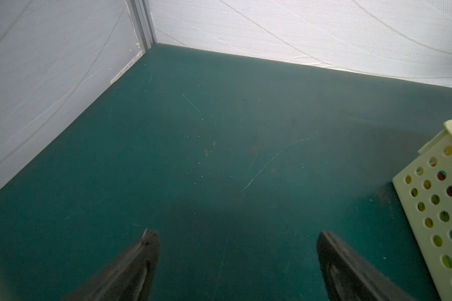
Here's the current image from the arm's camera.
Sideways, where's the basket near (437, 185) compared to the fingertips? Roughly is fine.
It comes to 18 centimetres right.
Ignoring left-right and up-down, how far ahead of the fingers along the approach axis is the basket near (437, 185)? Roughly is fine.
6 centimetres or so.
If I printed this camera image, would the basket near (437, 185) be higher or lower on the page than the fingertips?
The basket near (437, 185) is higher in the camera image.
